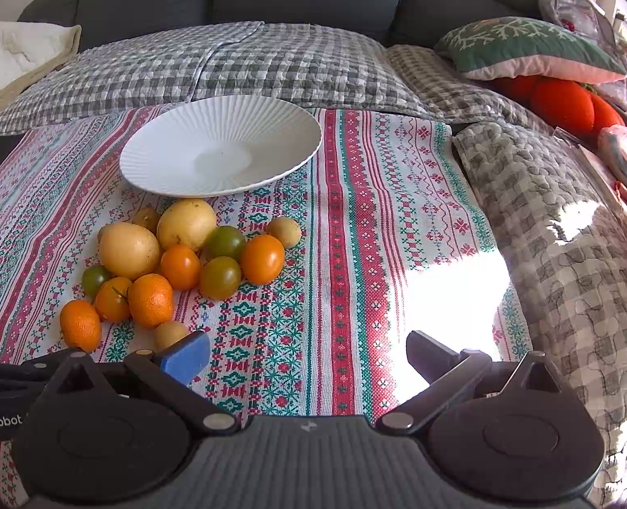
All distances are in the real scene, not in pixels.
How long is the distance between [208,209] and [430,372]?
0.633ft

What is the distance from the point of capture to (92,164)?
0.977 feet

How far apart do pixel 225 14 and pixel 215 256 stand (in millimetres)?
899

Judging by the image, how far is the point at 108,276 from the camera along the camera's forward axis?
7.73 inches

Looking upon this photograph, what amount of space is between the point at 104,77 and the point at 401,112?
0.52 meters

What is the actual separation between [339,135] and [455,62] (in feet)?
1.10

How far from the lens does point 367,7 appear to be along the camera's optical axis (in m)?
0.63

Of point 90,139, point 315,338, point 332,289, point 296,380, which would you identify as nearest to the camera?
point 296,380

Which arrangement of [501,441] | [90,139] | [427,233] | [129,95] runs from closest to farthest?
[501,441]
[427,233]
[90,139]
[129,95]

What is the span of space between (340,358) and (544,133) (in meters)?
0.52

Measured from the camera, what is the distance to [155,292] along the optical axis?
17.9cm

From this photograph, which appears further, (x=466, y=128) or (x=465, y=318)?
(x=466, y=128)

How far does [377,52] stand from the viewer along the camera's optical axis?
0.60 m

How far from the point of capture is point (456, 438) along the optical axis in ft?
0.15

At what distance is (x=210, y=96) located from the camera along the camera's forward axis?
15.79 inches

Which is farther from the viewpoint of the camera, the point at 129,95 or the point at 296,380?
the point at 129,95

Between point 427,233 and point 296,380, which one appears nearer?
point 296,380

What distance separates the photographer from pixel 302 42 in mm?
551

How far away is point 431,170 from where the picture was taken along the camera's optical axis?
0.34 metres

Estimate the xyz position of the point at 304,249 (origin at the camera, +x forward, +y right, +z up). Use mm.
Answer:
(245, -8, 4)

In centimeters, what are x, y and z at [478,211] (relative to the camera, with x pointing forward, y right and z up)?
(28.5, 17.5, 4.6)

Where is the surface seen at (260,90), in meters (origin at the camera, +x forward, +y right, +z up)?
(0.398, -0.078, 0.245)

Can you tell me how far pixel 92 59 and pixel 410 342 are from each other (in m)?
1.02
